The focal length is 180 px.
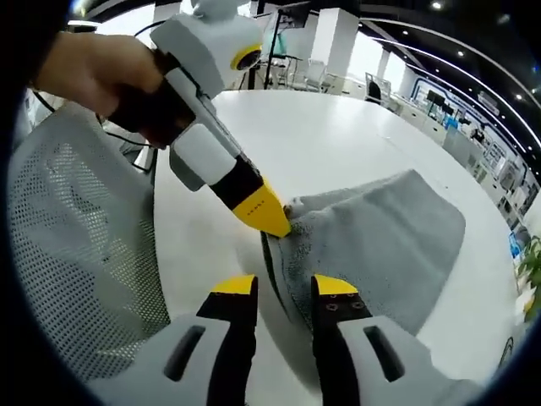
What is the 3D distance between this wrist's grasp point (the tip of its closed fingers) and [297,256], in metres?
0.018

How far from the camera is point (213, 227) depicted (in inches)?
6.67

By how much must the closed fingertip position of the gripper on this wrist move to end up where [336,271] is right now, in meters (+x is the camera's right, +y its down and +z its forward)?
(0.038, 0.008, 0.013)

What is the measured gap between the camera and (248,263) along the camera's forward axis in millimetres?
148

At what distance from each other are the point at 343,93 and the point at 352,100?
3.393 meters

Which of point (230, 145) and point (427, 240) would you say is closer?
point (230, 145)

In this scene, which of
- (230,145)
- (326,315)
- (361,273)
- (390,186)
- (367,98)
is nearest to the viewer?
(326,315)

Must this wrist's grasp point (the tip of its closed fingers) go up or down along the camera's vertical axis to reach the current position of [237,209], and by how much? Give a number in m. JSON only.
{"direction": "up", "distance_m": 0.049}

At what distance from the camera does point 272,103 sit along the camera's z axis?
48.6 cm

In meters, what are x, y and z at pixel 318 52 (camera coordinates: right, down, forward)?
(0.948, -3.524, 3.212)

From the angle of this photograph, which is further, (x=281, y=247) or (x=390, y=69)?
(x=390, y=69)

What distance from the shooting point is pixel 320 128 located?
1.272ft

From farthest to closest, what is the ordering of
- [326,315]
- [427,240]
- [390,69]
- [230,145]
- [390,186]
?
[390,69], [390,186], [427,240], [230,145], [326,315]

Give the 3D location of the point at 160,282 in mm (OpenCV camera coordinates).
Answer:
(-104, 74, 119)

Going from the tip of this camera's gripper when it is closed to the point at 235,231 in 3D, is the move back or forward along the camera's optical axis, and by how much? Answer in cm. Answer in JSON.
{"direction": "forward", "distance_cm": 4.2}

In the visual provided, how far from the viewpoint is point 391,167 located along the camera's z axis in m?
0.314

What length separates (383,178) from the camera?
0.276 m

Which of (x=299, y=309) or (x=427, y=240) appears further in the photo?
(x=427, y=240)

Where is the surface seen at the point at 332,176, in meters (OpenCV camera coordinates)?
(0.079, -0.032, 0.257)

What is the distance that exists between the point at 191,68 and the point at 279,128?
29.7 centimetres

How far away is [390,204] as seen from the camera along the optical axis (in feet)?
0.670

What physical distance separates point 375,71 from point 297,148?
6.210 metres

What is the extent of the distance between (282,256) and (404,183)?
9.36 inches

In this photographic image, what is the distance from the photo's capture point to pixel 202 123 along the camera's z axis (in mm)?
75

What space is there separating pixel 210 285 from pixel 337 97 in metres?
0.901

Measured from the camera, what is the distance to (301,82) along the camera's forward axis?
9.071 feet

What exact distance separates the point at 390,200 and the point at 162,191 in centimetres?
29.7
